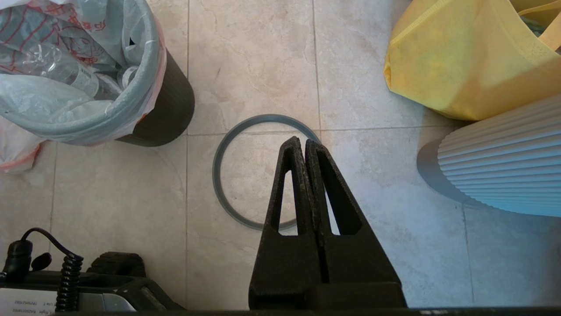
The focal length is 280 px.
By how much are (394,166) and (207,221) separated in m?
0.44

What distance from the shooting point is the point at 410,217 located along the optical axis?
615 mm

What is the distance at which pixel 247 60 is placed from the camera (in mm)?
666

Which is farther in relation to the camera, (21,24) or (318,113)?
(318,113)

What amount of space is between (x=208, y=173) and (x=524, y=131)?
0.56 meters

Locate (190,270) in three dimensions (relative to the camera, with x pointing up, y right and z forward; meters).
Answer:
(-0.244, -0.203, 0.610)

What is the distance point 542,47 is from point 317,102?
0.40 m

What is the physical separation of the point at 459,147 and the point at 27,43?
72.2 cm

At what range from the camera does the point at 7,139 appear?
0.61m

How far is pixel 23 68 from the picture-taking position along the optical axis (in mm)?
419

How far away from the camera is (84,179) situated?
0.64 metres

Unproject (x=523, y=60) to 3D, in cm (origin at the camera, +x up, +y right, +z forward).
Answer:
(12.3, 29.9, 34.1)

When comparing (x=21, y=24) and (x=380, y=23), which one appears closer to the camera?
(x=21, y=24)

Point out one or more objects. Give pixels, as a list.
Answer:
- hoop (263, 171)

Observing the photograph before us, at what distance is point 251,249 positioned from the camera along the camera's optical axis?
2.014 feet

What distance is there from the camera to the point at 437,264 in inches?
23.66

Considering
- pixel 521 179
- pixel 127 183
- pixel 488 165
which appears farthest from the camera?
pixel 127 183

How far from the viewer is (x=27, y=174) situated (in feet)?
2.10
